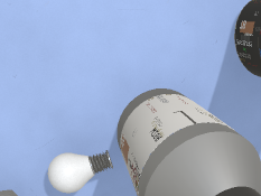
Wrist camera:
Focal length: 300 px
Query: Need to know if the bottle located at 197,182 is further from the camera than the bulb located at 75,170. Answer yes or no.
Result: No
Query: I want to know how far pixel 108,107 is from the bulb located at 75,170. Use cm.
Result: Around 4.3 centimeters
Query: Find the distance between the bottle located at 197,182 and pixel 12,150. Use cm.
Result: Around 12.3 centimeters
